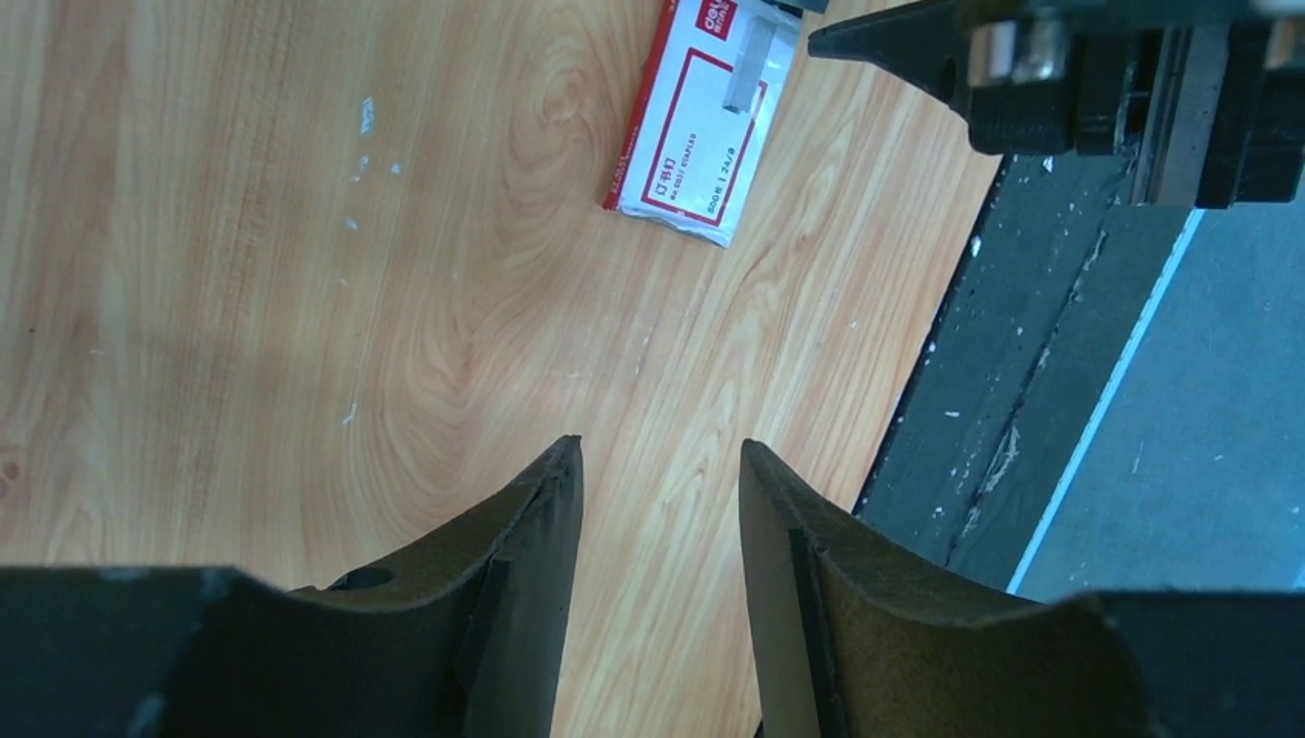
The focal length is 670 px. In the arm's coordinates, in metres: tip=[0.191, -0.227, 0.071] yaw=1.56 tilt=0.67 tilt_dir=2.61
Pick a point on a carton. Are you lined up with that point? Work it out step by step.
Carton: pixel (696, 129)
Going straight down, the gripper lands at: (579, 367)
Offset right in the image ~ 0.031 m
Offset up in the image ~ 0.070 m
Image right, in the arm's axes = (cos(yaw), sin(yaw)) = (cos(1.56), sin(1.56)) = (0.011, 1.000)
Image up, in the arm's axes = (-sin(yaw), cos(yaw)) = (-1.000, 0.011)
Move = offset right * image right + offset up * image up = 0.031 * (0.011, 1.000) + 0.070 * (-1.000, 0.011) = (-0.070, 0.032) m
Target = tip + move = (0.191, -0.227) + (-0.070, 0.032) = (0.121, -0.195) m
Length of the move = sqrt((-0.070)**2 + 0.032**2) = 0.077 m
Lined up (within 0.02 m)? 0.077 >= 0.02, so no
